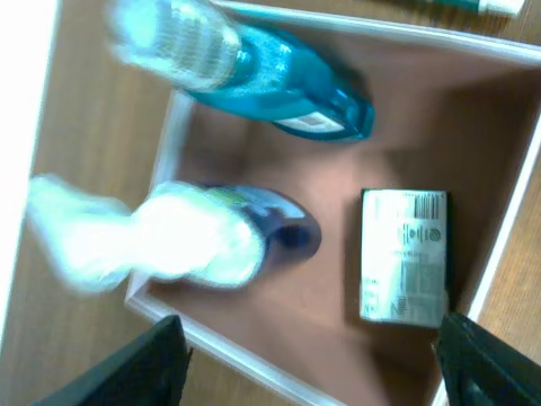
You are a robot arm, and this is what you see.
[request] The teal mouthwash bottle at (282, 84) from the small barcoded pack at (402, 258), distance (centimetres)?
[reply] Close to 14.0 cm.
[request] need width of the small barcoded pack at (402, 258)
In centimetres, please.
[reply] It measures about 5.4 cm.
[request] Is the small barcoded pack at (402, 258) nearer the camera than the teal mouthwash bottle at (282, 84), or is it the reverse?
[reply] Closer: the teal mouthwash bottle
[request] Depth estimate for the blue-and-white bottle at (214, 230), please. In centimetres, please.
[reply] Somewhere near 18.8 cm.
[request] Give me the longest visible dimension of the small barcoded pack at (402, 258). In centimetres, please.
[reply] That's around 8.6 cm.
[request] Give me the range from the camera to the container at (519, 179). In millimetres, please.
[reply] 155 mm from the camera.
